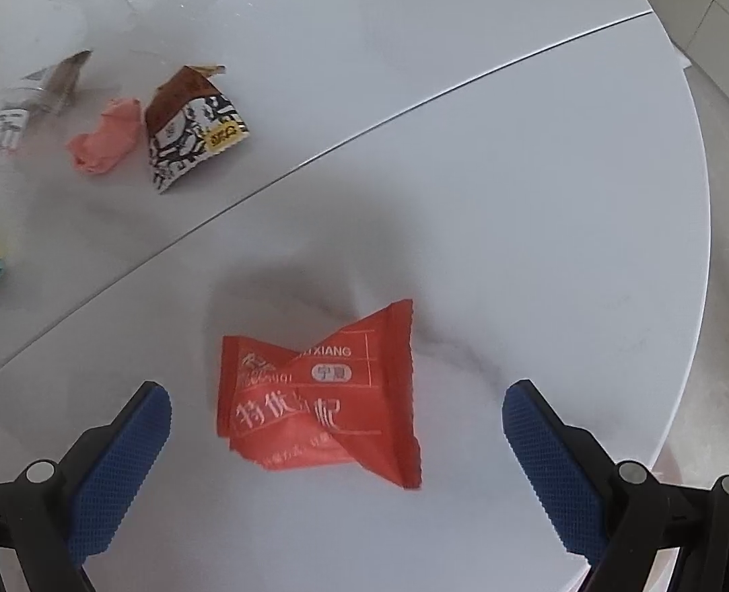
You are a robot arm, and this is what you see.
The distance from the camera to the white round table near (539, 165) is 16.6 cm.
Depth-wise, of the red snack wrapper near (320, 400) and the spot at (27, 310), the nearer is the red snack wrapper near (320, 400).
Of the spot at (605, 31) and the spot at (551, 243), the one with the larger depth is the spot at (605, 31).
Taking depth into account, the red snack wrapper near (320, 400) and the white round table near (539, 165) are 13.5 cm apart.
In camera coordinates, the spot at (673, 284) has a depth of 14.8 cm.
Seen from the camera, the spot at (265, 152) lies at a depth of 17.5 cm.
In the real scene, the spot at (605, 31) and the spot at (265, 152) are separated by 22.5 cm, point to point.
